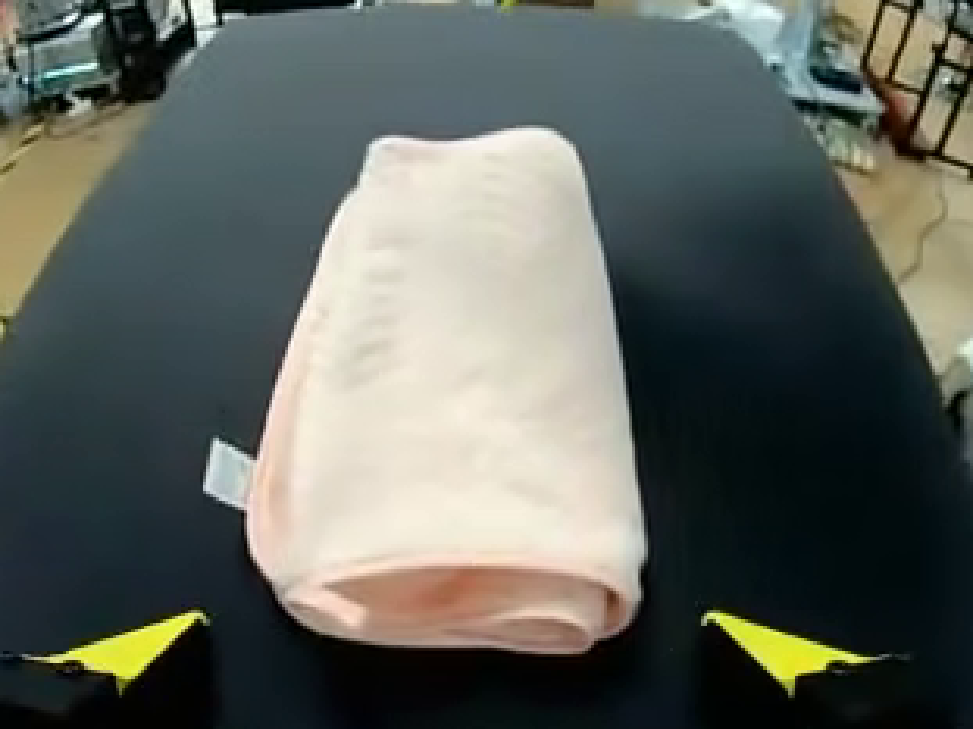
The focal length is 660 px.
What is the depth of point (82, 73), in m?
2.02
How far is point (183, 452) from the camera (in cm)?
36.2
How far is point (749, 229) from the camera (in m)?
0.47
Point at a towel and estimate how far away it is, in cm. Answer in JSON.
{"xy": [442, 499], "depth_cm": 28.2}
